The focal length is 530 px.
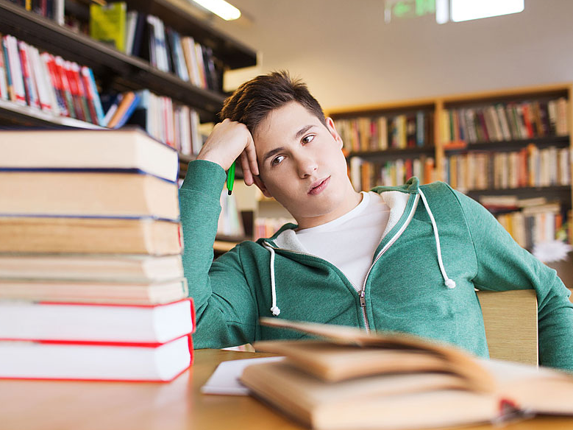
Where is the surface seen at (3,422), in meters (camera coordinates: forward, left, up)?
(0.41, 0.22, -0.16)

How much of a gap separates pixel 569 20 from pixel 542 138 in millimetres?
903

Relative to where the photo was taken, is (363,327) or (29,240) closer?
(29,240)

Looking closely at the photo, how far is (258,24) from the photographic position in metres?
4.74

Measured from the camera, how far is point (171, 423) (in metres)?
0.40

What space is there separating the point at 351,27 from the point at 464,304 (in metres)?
3.92

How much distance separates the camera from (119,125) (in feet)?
8.48

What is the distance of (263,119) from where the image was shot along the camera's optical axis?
129 centimetres

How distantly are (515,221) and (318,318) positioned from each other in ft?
10.2

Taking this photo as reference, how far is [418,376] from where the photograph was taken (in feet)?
1.23

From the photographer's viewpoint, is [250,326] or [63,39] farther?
[63,39]

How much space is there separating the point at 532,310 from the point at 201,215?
67 cm

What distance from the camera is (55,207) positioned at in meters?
0.48

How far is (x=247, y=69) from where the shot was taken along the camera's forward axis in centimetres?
348

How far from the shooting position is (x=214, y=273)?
3.94ft

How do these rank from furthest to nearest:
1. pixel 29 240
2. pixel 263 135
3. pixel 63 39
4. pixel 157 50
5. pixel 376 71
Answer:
pixel 376 71 → pixel 157 50 → pixel 63 39 → pixel 263 135 → pixel 29 240

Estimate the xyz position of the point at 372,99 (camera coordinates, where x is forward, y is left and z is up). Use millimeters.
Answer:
(4431, -720, 970)

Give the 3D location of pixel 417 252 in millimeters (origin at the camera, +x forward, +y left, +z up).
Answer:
(1088, -269, -78)

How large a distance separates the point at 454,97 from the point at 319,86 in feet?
3.92

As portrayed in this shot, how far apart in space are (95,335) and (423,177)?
3.78 m

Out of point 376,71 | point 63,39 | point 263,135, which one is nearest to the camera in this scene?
point 263,135

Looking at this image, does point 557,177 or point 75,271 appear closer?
point 75,271

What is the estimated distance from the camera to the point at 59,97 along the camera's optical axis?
2.23 meters
